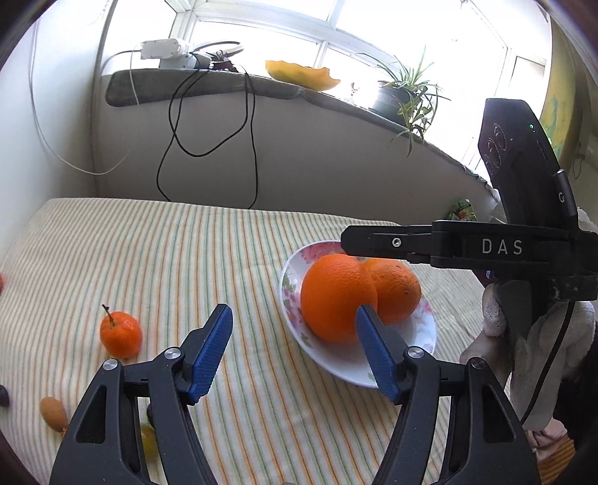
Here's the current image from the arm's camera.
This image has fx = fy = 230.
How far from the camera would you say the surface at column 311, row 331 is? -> 18.3 cm.
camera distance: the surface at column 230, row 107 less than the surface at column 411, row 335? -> No.
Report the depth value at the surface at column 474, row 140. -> 137.8 cm.
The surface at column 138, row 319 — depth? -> 16.0 cm.
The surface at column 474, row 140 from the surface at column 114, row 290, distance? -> 233.3 cm.
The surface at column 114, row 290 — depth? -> 16.8 cm.
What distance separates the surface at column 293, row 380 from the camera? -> 16.3 cm.
